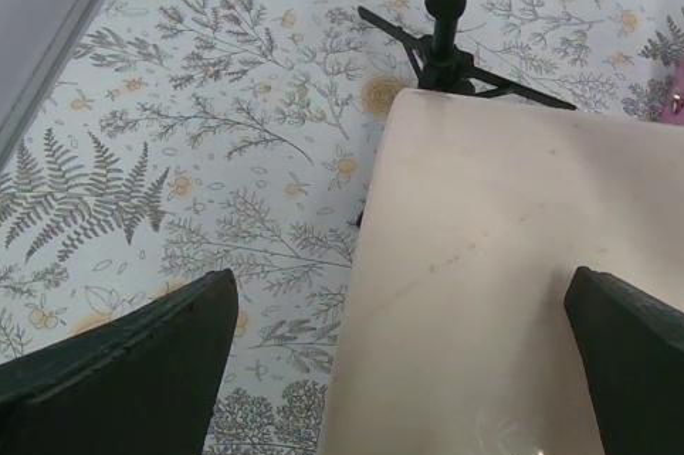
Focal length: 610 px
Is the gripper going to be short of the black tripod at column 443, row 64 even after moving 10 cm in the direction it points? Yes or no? Yes
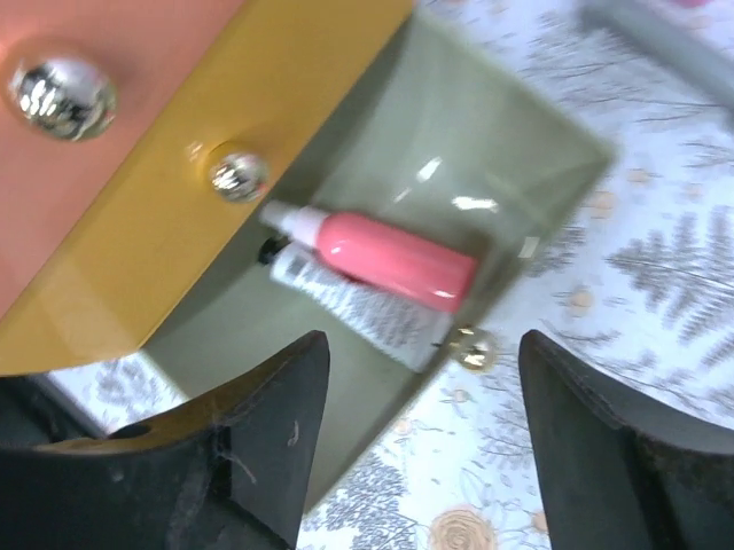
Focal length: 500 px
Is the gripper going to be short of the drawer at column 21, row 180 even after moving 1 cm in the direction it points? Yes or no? Yes
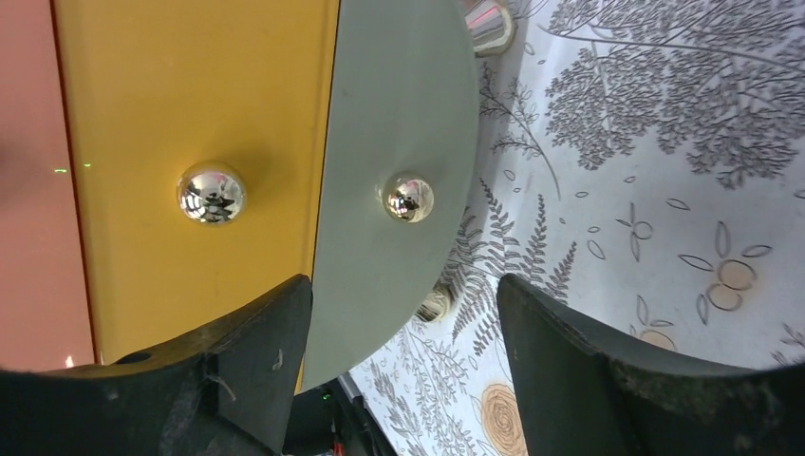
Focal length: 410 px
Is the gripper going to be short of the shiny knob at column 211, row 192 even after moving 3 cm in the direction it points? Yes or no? No
